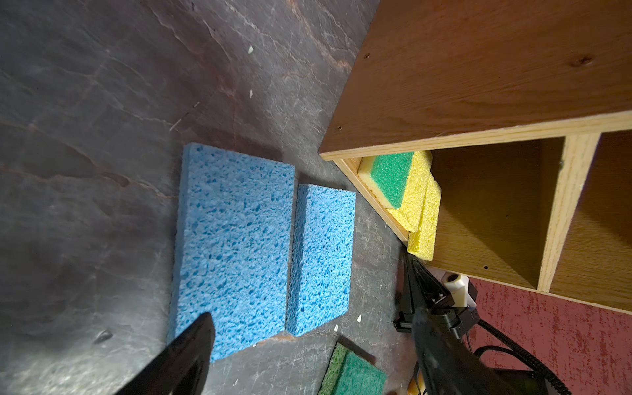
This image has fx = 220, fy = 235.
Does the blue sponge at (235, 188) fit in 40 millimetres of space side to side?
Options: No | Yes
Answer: No
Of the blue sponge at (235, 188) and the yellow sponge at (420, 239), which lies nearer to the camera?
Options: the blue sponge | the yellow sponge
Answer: the blue sponge
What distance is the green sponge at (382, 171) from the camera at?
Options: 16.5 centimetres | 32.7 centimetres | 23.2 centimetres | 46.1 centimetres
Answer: 23.2 centimetres
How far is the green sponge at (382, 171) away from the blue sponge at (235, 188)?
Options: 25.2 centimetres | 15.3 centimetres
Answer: 15.3 centimetres
